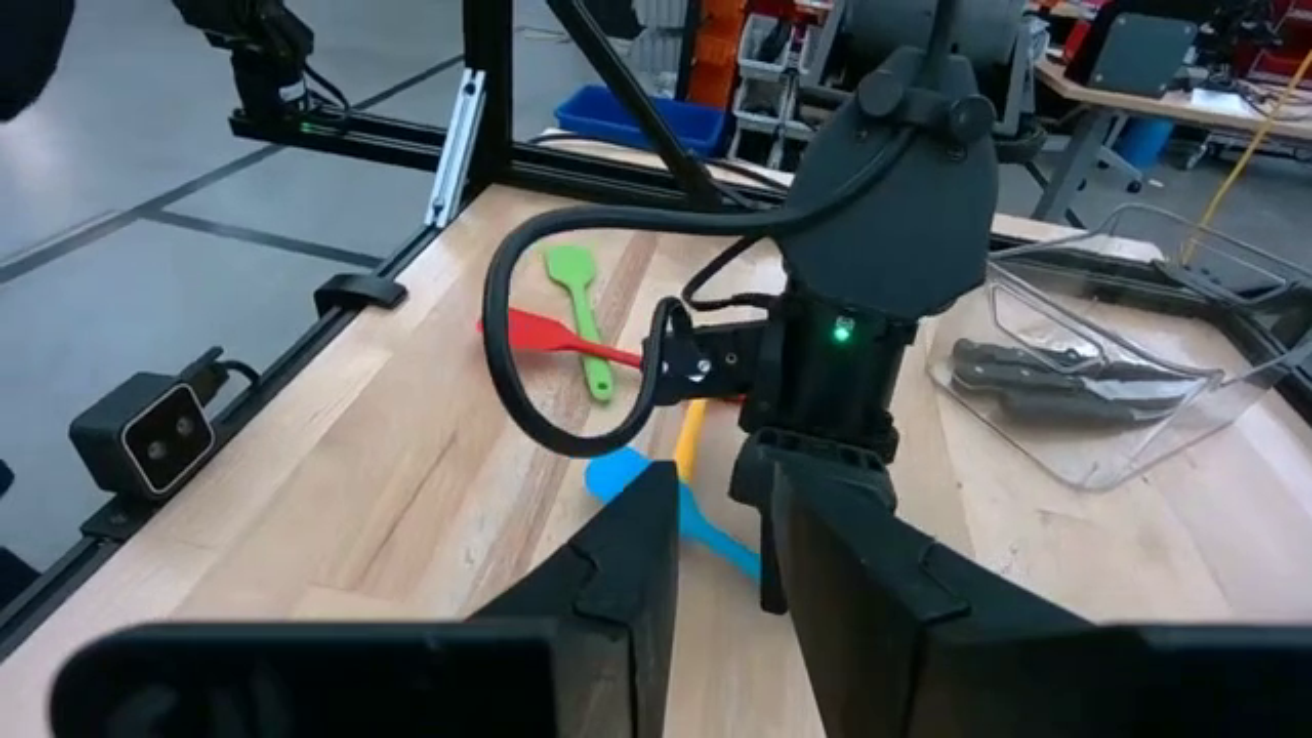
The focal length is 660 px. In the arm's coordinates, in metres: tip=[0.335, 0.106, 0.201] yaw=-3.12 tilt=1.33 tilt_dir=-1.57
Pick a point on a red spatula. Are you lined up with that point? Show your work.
Red spatula: at (540, 335)
Where the gripper would land if lowered straight down: below the image
Gap right in the image: about -0.076 m
Gap up in the image: about 0.304 m
Image right, in the arm's axes = (cos(yaw), sin(yaw)) = (cos(-3.12), sin(-3.12)) = (-1.000, -0.022)
Image up, in the arm's axes = (-sin(yaw), cos(yaw)) = (0.022, -1.000)
Move = gap right * image right + gap up * image up = -0.076 * (-1.000, -0.022) + 0.304 * (0.022, -1.000) = (0.083, -0.302) m
New position = tip + move = (0.335, 0.106) + (0.083, -0.302) = (0.418, -0.196) m
Length of the move = sqrt(0.083^2 + (-0.302)^2) = 0.313 m
Lined up (within 0.02 m)? 0.313 >= 0.02, so no
